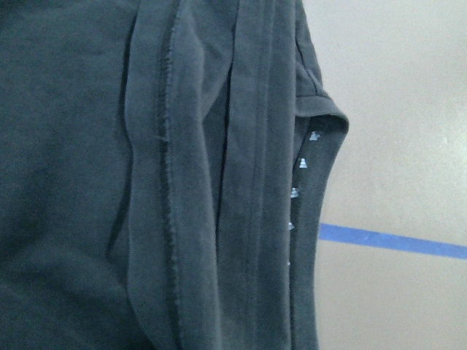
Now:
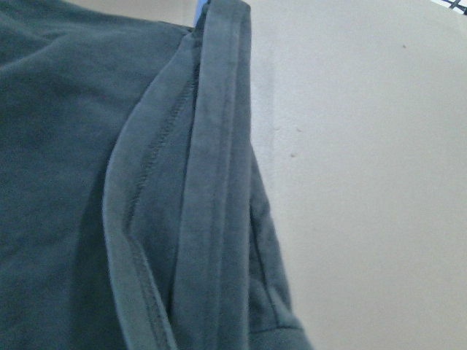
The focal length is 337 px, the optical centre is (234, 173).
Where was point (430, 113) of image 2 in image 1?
out of view
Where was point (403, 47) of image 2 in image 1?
out of view
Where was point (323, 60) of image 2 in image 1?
out of view
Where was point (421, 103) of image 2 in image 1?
out of view
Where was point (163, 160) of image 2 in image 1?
out of view
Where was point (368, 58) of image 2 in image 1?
out of view
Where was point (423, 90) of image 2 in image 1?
out of view
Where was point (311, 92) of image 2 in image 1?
out of view
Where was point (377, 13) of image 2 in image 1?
out of view
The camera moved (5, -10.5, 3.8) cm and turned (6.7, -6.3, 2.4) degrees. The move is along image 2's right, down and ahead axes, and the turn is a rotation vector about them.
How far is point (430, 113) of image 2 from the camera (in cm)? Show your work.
Match in image 1: out of view, so can't triangulate
Depth ≈ 28.9 cm
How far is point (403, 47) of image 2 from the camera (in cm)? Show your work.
Match in image 1: out of view, so can't triangulate
Depth ≈ 30.9 cm
